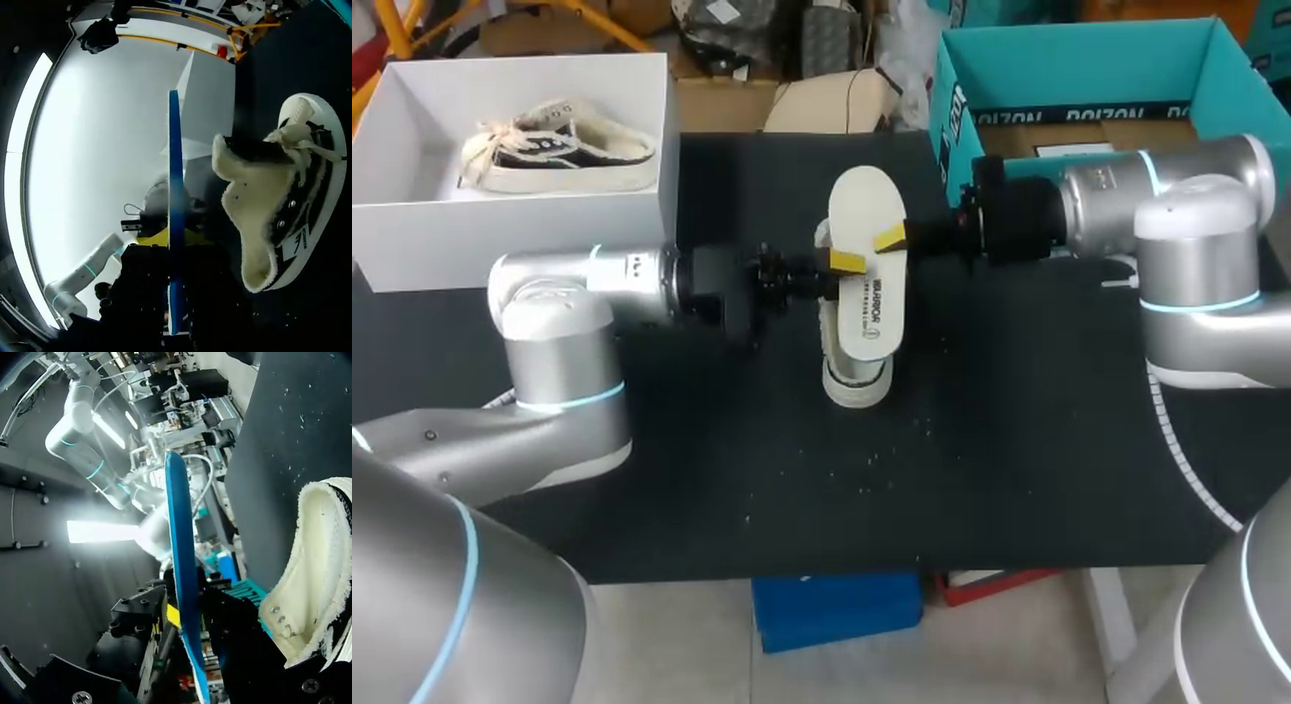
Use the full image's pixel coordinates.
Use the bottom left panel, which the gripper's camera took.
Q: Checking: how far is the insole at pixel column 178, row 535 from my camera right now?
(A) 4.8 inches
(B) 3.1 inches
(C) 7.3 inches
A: (B) 3.1 inches
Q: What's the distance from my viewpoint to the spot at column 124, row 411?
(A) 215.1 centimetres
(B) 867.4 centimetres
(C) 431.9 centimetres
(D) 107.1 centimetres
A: (C) 431.9 centimetres
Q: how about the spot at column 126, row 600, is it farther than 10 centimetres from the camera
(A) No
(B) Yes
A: (A) No
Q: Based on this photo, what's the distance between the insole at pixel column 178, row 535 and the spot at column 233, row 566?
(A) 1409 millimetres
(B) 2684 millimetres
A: (A) 1409 millimetres
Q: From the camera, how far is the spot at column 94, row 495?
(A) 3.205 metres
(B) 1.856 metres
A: (A) 3.205 metres
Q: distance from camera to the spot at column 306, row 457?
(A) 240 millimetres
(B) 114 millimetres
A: (B) 114 millimetres
